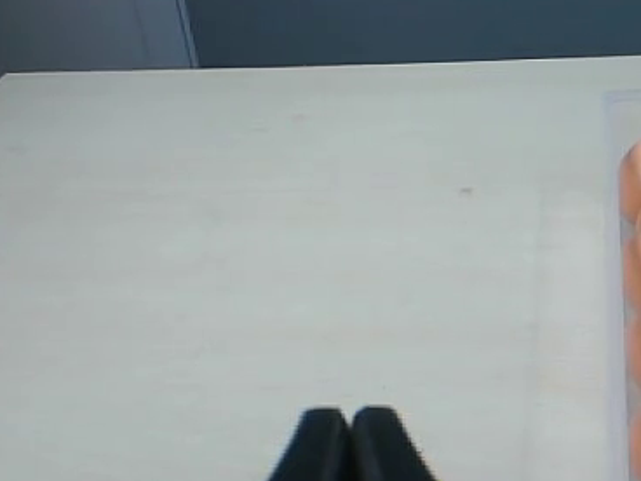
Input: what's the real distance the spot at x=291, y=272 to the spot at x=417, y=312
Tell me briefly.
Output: About 7.8 cm.
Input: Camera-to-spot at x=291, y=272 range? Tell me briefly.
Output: The camera is 46.7 cm from the spot at x=291, y=272.
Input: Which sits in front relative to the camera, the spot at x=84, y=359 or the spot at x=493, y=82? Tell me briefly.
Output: The nearer one is the spot at x=84, y=359.
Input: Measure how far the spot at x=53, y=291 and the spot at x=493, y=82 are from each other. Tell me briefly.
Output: Somewhere around 35.6 cm.
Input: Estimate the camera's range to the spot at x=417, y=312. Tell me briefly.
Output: Maybe 42.6 cm.
